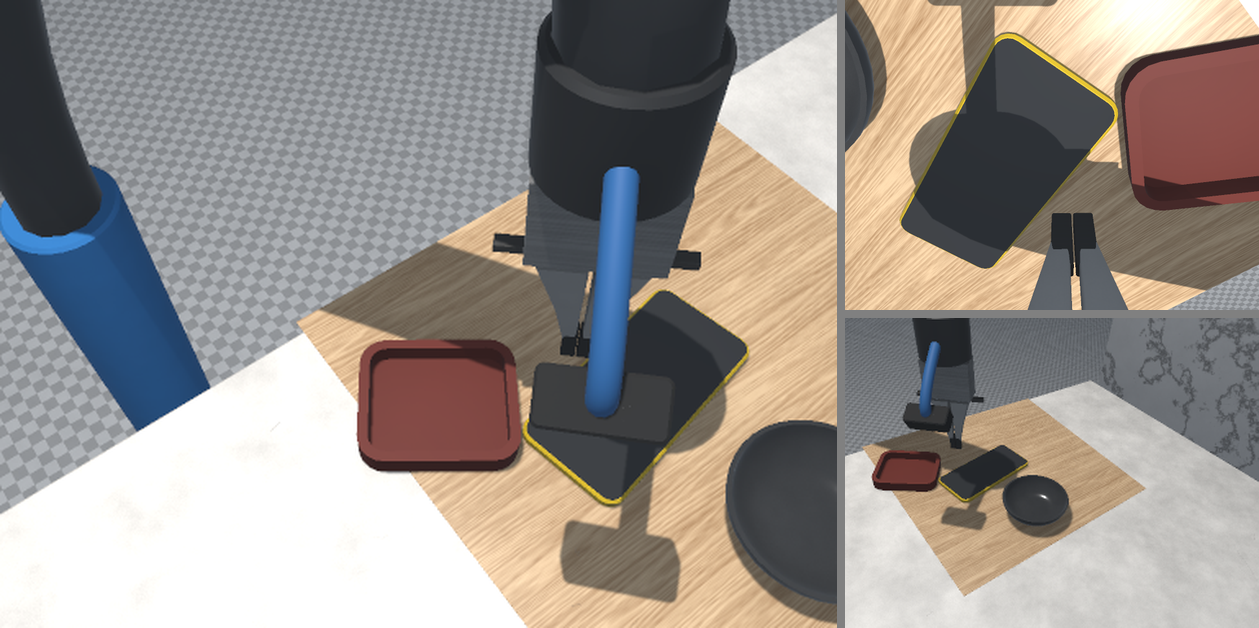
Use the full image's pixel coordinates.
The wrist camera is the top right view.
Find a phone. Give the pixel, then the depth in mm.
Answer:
(1006,152), 179 mm

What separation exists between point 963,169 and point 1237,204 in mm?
175

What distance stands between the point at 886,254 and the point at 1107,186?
183 mm

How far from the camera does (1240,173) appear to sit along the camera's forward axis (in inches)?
7.11

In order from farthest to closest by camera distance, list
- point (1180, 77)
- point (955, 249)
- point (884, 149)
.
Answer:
1. point (955, 249)
2. point (884, 149)
3. point (1180, 77)

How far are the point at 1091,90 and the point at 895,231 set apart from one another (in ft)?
0.592

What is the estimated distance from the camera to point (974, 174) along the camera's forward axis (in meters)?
0.189

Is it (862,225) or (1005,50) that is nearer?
(1005,50)

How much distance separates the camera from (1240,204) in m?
0.195

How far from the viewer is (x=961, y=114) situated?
6.69 inches

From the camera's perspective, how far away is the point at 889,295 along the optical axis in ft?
0.874

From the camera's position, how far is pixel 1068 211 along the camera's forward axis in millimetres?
207

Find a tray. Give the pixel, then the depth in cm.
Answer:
(1194, 126), 16.9 cm

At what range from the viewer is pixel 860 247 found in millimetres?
240

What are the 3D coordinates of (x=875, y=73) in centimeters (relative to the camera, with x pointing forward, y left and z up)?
(17.1, 9.9, 4.6)

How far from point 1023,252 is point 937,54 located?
149 millimetres

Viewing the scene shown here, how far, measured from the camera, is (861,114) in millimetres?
148

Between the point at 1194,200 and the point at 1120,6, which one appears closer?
the point at 1120,6

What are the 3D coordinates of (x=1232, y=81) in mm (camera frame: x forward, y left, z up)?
(156, -92, 38)
